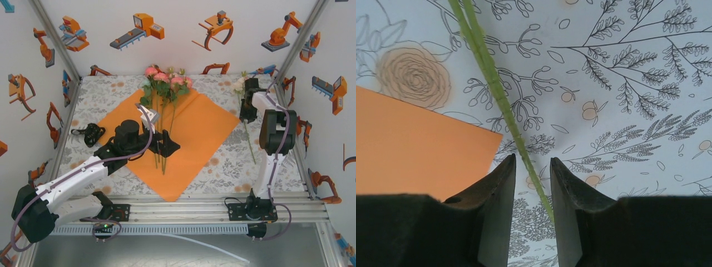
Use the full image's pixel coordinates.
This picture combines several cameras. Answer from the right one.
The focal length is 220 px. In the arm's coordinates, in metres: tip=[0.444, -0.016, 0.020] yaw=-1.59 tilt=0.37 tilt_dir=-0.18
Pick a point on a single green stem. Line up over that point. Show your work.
Single green stem: at (492, 83)
Going straight down, the gripper lands at: (531, 153)
Error right in the image: about -0.023 m
Error up in the image: about 0.052 m
Image right, in the arm's axes = (cos(yaw), sin(yaw)) = (cos(-1.59), sin(-1.59)) = (-0.019, -1.000)
Image up, in the arm's axes = (-sin(yaw), cos(yaw)) = (1.000, -0.019)
Move = error right * image right + error up * image up = -0.023 * (-0.019, -1.000) + 0.052 * (1.000, -0.019) = (0.052, 0.022) m
Target = tip + move = (0.444, -0.016) + (0.052, 0.022) = (0.496, 0.006) m
Distance to move = sqrt(0.052^2 + 0.022^2) = 0.056 m
Lined up before the move (within 0.02 m)? 0.056 >= 0.02, so no
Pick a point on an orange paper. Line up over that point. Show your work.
Orange paper: at (406, 156)
Going straight down, the gripper lands at: (531, 153)
Error right in the image: about -0.086 m
Error up in the image: about 0.003 m
Image right, in the arm's axes = (cos(yaw), sin(yaw)) = (cos(-1.59), sin(-1.59)) = (-0.019, -1.000)
Image up, in the arm's axes = (-sin(yaw), cos(yaw)) = (1.000, -0.019)
Move = error right * image right + error up * image up = -0.086 * (-0.019, -1.000) + 0.003 * (1.000, -0.019) = (0.005, 0.086) m
Target = tip + move = (0.444, -0.016) + (0.005, 0.086) = (0.449, 0.070) m
Distance to move = sqrt(0.005^2 + 0.086^2) = 0.086 m
Lined up before the move (within 0.02 m)? 0.086 >= 0.02, so no
